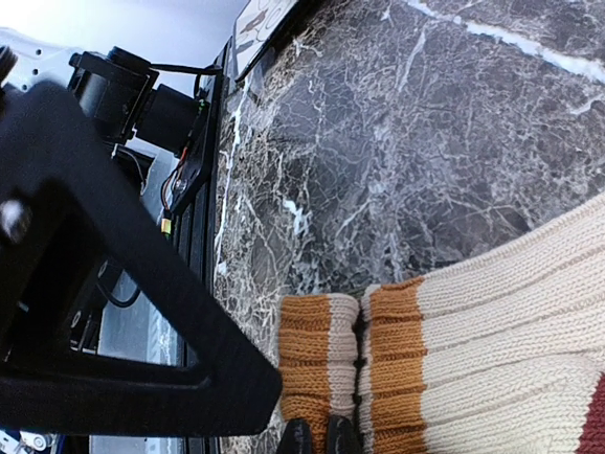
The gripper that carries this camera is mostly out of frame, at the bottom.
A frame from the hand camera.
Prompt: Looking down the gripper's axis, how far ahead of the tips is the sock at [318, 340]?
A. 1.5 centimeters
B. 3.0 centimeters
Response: A. 1.5 centimeters

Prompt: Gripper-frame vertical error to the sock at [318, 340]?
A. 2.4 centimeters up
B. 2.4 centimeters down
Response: A. 2.4 centimeters up

